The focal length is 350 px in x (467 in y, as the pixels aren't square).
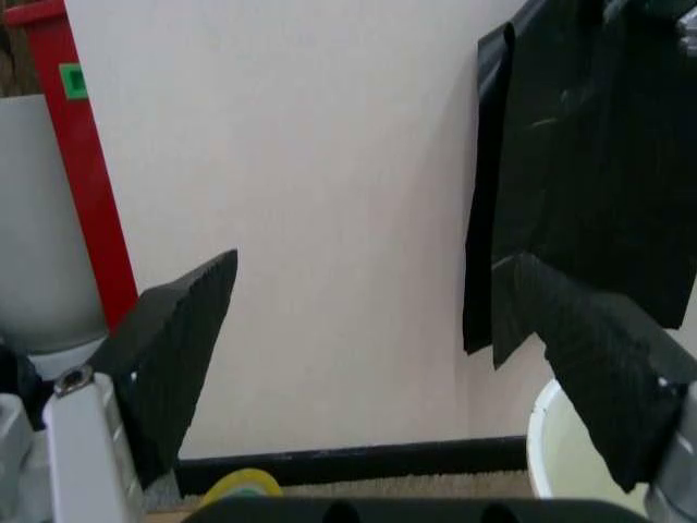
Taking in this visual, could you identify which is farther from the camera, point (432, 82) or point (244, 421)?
point (244, 421)

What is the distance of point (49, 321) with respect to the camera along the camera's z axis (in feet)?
2.346

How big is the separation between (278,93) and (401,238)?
20.8cm

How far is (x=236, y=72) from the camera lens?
41.1 centimetres

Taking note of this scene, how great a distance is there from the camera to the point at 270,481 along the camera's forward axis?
0.483 metres

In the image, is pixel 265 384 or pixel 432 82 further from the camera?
pixel 265 384

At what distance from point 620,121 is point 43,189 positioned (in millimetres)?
910

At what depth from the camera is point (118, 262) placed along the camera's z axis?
2.063 feet

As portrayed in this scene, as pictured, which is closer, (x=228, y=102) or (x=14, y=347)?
(x=228, y=102)

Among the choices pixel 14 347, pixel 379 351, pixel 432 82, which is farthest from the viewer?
pixel 14 347

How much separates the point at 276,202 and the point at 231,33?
0.155 metres

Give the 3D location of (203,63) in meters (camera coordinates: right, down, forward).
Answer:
(-0.172, -0.177, 0.408)

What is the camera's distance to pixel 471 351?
45.9 cm

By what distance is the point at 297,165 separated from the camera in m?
0.443

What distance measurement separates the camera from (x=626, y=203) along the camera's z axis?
0.419 metres

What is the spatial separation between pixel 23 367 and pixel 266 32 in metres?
0.766

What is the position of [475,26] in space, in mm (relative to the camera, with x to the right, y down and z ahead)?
(144, -204, 398)

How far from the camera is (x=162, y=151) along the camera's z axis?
43.7cm

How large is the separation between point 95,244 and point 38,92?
0.745 feet

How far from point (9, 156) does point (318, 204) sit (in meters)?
0.589

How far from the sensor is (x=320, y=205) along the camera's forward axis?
458 mm

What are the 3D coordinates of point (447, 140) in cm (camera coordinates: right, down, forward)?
(12.2, -11.6, 43.5)

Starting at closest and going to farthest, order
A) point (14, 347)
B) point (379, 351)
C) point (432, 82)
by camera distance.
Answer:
point (432, 82), point (379, 351), point (14, 347)
